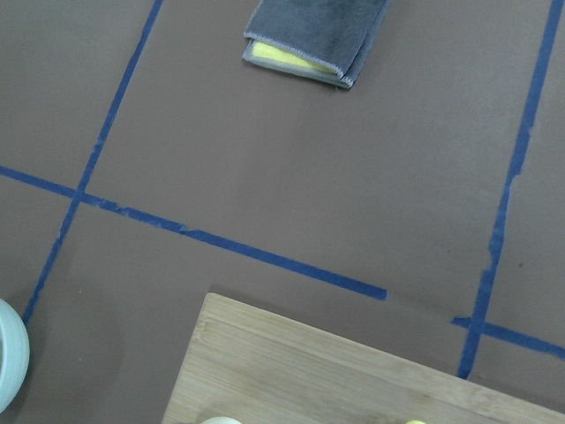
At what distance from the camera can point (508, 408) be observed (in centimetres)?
29.2

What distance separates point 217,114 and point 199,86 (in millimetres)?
40

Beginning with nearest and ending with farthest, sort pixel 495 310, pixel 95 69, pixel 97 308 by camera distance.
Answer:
1. pixel 495 310
2. pixel 97 308
3. pixel 95 69

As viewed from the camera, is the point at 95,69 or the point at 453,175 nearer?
the point at 453,175

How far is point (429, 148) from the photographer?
36.2cm

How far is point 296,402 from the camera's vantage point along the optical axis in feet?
1.059

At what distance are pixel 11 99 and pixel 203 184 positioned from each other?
268 millimetres

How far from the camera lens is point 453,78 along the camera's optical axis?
372 mm

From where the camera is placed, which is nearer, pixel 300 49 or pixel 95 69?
pixel 300 49

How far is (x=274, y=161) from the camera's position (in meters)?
0.389

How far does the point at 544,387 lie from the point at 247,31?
1.339 ft

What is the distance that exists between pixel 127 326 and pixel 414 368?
0.838 feet

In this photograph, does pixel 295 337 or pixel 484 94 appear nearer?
pixel 295 337

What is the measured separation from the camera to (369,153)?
37.2cm

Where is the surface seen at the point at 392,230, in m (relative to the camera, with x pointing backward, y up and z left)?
(-0.352, -0.018, -0.094)

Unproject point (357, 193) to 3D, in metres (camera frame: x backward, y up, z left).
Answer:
(-0.366, 0.016, -0.067)

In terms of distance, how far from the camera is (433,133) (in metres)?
0.364

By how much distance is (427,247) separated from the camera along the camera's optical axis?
34.4 centimetres

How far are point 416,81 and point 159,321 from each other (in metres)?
0.324

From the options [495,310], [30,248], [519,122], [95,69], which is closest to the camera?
[495,310]

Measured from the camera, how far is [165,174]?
40.8 cm

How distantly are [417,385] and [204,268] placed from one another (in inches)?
8.02

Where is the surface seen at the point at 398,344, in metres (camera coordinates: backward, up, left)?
(-0.331, -0.109, -0.093)
